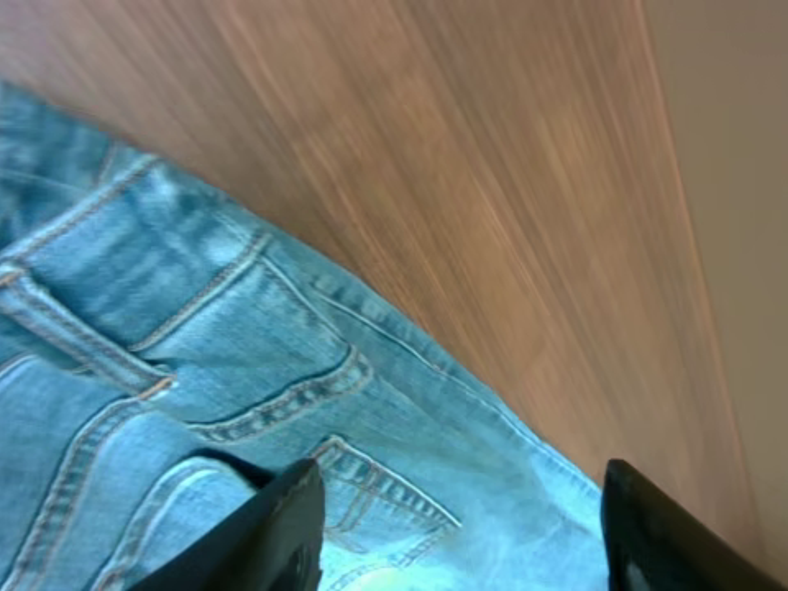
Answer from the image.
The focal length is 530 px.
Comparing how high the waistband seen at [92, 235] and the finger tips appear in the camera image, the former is higher.
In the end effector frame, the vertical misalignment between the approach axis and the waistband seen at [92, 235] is 0.005 m up.
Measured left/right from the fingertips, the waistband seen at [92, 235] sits 0.142 m left.
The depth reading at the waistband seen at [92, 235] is 0.201 m.
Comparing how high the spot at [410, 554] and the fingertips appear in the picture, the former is lower.
